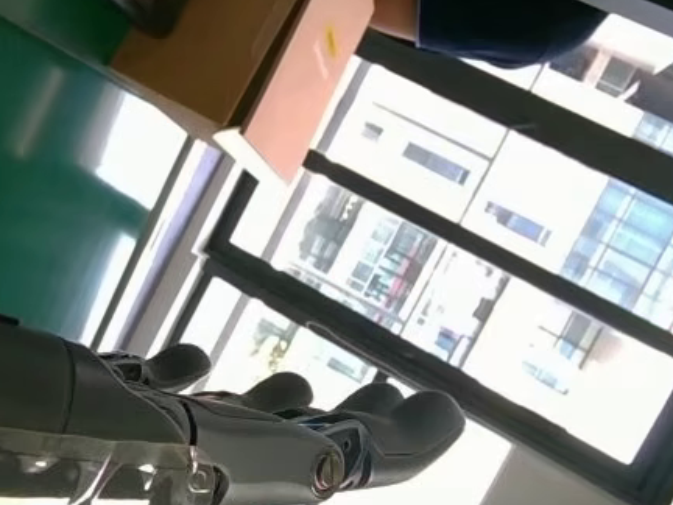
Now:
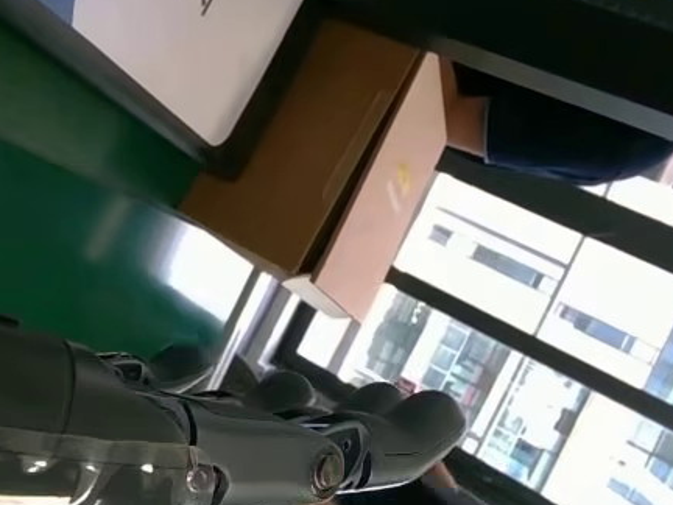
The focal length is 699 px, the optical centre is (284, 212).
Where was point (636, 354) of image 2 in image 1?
[551, 246]
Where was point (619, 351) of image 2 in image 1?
[536, 243]
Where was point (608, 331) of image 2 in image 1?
[527, 225]
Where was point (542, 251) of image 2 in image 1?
[468, 145]
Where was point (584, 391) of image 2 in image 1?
[503, 280]
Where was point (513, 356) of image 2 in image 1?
[437, 247]
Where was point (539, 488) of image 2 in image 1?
[459, 367]
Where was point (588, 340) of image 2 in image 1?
[508, 233]
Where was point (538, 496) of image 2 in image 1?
[458, 371]
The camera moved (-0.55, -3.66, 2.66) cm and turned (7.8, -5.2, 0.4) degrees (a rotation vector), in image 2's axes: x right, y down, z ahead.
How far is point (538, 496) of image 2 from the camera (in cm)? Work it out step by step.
In image 1: (458, 371)
Lens distortion: small
With the camera's turn undone = (458, 371) rotated by (-7.8, 5.2, -0.4) degrees = (538, 480)
Shift in y = 480 - 496 = -16 px
Pixels from centre = 480 - 212 = 268 px
Depth = (focal length * move down - pixels from centre * move ahead) / shift = (699 * (-3.66) - 268 * 2.66) / (-16) = (-2558.34 - 712.88) / (-16) = -3271.22 / (-16) = 204.5 cm
